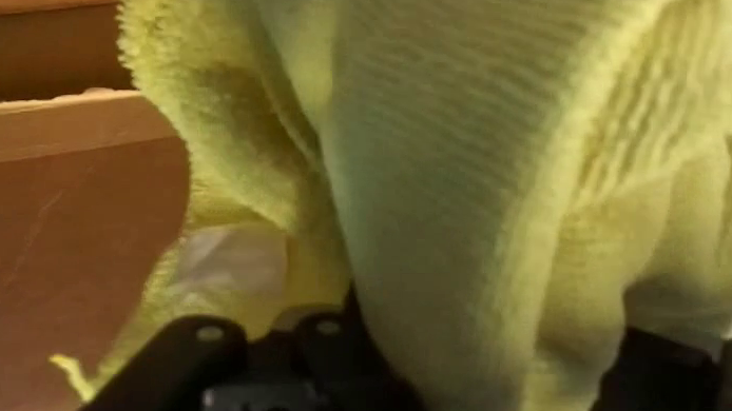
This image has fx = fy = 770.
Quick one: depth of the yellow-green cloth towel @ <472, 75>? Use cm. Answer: 10.8
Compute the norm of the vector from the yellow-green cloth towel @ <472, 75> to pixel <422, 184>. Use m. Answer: 0.017
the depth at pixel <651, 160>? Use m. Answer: 0.115
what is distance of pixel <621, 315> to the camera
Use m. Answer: 0.137
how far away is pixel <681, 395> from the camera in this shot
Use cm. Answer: 10.6
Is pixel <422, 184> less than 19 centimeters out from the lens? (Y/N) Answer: Y.
